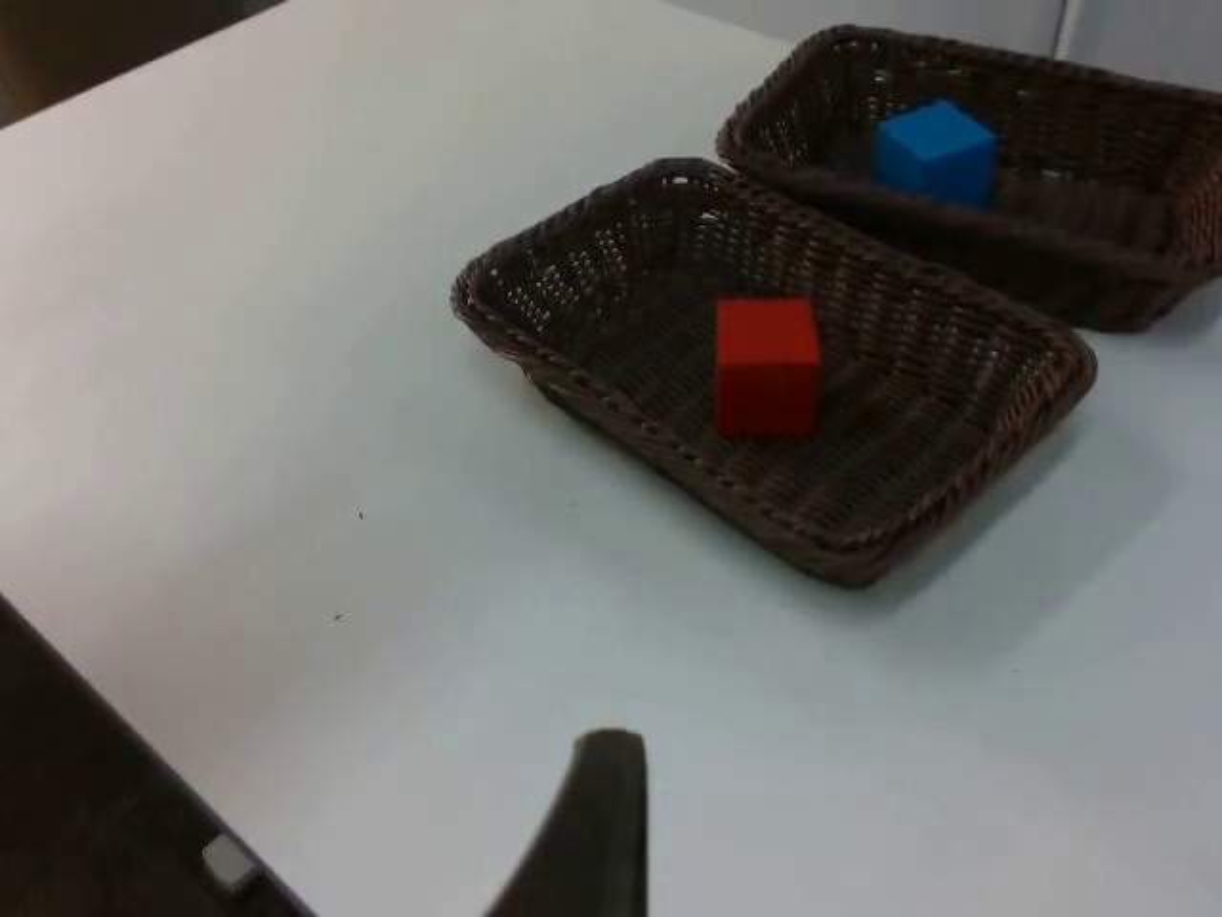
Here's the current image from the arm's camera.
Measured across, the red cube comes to 50 millimetres.
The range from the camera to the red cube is 558 millimetres.
